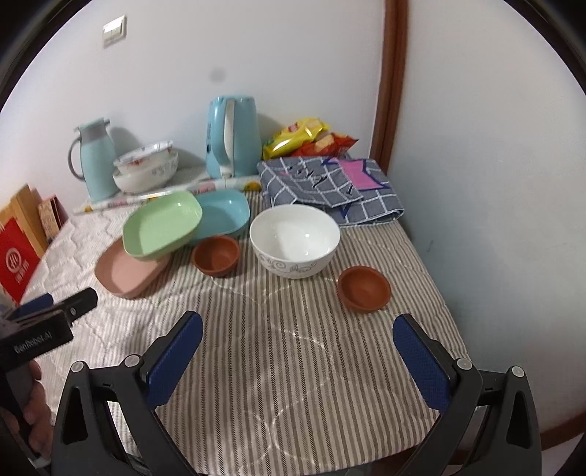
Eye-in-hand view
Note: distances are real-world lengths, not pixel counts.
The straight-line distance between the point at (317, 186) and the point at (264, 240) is 18.0 cm.
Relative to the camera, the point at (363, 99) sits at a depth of 54.4 cm.
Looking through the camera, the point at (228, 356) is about 23.0 cm away.
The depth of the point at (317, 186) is 43.4 cm.
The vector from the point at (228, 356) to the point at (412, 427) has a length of 22.9 cm.
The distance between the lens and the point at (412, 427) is 16.7 cm.
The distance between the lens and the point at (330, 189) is 43.4 cm.
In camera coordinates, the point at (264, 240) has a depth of 32.1 cm.
